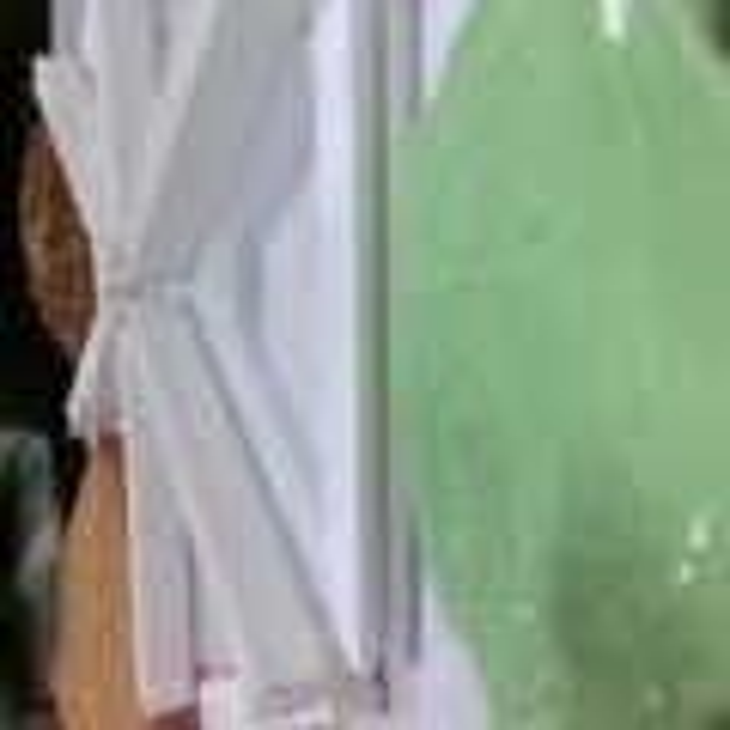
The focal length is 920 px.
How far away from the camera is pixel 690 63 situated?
4.9 centimetres

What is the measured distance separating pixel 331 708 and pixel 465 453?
56mm

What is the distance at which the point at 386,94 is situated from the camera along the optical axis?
0.102m

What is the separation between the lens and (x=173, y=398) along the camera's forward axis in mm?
149

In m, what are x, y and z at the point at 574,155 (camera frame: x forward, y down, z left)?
(0.061, -0.016, -0.012)

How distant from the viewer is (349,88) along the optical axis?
0.100 m

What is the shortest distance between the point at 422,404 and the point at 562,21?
4.4 centimetres

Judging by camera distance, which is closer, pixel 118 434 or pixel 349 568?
pixel 349 568

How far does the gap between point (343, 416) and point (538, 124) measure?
0.168 feet

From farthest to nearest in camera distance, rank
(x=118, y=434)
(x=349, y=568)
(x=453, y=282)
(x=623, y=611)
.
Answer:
(x=118, y=434) → (x=349, y=568) → (x=453, y=282) → (x=623, y=611)

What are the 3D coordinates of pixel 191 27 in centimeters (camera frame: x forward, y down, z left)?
(11.1, -4.4, 2.4)

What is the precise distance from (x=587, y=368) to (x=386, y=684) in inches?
3.15

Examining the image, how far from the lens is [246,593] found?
12.5 cm

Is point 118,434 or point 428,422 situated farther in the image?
point 118,434

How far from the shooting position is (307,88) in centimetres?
11.8

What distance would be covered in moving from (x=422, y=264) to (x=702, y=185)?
0.154ft

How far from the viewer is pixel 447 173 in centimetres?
8.5

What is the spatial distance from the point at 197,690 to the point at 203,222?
3.93 inches

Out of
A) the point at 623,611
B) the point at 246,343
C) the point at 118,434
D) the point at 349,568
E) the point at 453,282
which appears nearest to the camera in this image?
the point at 623,611

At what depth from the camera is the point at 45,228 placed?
0.965 feet

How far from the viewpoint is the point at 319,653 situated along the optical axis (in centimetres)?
12.0

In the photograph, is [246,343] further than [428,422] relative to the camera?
Yes

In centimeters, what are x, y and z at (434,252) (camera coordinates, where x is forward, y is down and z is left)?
(8.9, -1.4, -0.4)
